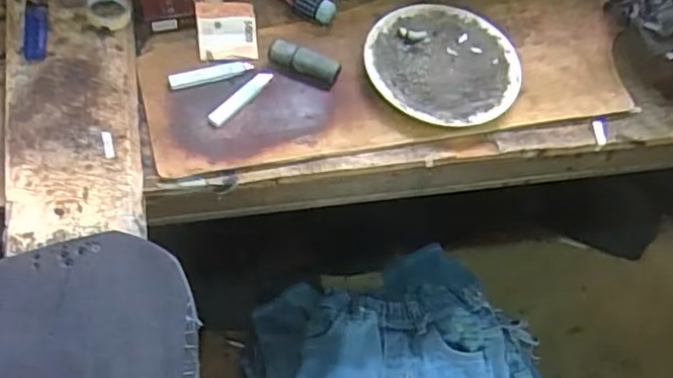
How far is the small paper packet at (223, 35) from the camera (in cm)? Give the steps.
Edge pixels: (196, 33), (257, 33)
True size: about 6.9 cm
Apparent size = 257 - 196 = 61 px
Focal length: about 620 px
Depth = focal length * true size / apparent size = 620 * 6.9 / 61 = 70.1 cm
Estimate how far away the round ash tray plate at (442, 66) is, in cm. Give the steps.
Edge pixels: (363, 66), (522, 66)
True size: about 18.0 cm
Apparent size = 522 - 363 = 159 px
Depth = focal length * true size / apparent size = 620 * 18.0 / 159 = 70.2 cm
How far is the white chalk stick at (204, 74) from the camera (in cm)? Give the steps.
Edge pixels: (167, 84), (251, 65)
True size: about 9.5 cm
Apparent size = sqrt((251 - 167)^2 + (84 - 65)^2) = 86 px
Depth = focal length * true size / apparent size = 620 * 9.5 / 86 = 68.5 cm
